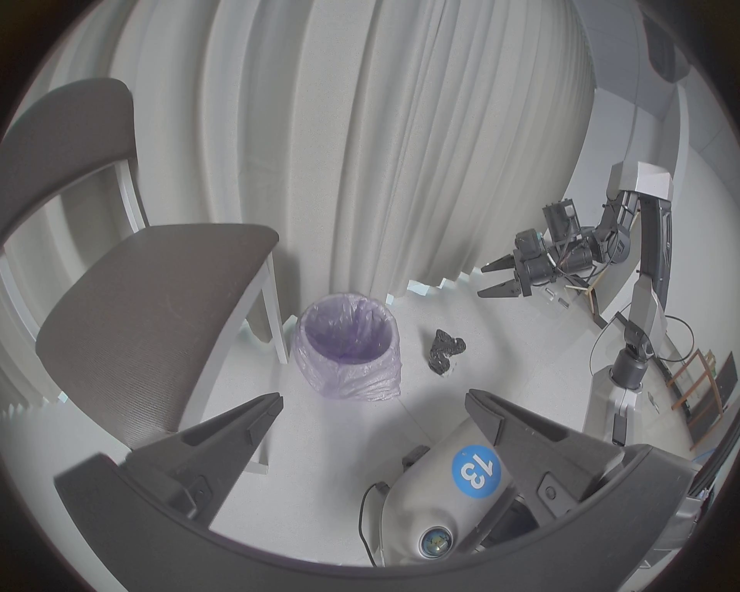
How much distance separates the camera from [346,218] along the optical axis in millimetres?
575

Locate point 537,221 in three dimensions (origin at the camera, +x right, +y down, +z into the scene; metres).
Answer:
(1.329, -0.603, 1.230)

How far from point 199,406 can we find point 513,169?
133.6 cm

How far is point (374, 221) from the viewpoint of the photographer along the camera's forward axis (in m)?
0.549

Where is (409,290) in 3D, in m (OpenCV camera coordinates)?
(0.214, -0.038, 1.064)

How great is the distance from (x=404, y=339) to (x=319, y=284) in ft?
1.332

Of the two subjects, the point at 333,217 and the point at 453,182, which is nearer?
the point at 333,217

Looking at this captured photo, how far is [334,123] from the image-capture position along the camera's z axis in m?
0.343

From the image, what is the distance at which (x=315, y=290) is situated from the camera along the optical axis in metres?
0.628

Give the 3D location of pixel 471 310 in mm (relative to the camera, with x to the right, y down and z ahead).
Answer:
(558, 68, 1019)

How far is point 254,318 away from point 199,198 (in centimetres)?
36.3

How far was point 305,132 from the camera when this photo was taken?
1.191ft

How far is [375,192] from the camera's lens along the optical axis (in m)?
0.505

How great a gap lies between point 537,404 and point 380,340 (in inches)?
28.90

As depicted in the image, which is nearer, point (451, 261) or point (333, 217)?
point (333, 217)

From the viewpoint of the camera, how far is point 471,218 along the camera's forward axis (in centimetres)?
87.2

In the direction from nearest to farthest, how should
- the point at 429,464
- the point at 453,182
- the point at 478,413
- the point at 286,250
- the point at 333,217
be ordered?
the point at 478,413 → the point at 429,464 → the point at 333,217 → the point at 286,250 → the point at 453,182

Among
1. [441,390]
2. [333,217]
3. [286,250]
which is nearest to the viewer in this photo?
[333,217]

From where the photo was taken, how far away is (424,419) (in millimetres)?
544

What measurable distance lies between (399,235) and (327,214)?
0.273 m

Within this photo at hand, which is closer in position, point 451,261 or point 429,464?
point 429,464

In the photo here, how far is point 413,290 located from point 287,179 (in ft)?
2.683

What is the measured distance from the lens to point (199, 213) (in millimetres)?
369
